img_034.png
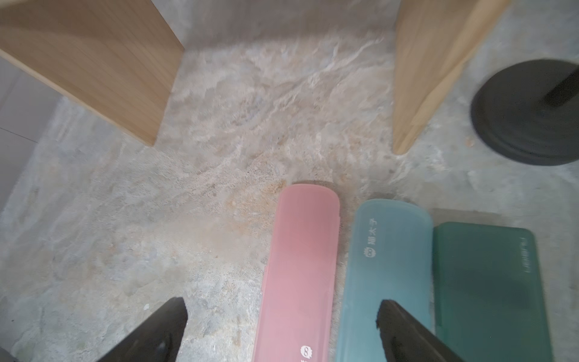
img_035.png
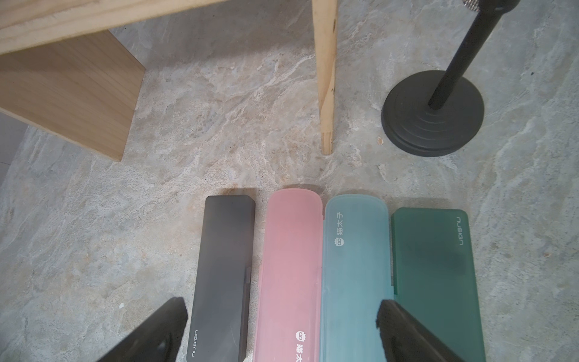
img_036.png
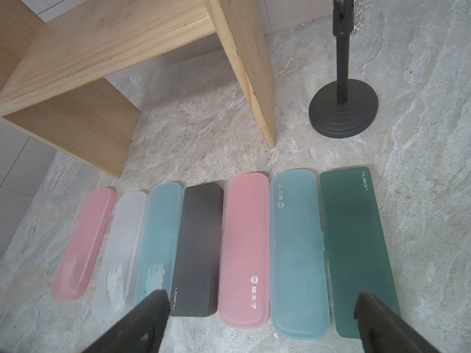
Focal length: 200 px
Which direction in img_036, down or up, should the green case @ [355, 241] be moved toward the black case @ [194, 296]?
down
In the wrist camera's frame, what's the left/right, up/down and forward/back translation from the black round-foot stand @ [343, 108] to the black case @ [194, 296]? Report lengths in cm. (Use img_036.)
24.0 centimetres to the left, 27.7 centimetres down, 3.7 centimetres back
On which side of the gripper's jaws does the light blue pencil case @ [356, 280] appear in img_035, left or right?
right
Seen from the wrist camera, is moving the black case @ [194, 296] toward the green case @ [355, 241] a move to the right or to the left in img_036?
right
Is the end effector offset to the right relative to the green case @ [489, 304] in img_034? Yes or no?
no
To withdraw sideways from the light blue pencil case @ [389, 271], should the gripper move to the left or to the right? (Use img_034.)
left
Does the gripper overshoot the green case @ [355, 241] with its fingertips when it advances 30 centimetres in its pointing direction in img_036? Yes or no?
yes
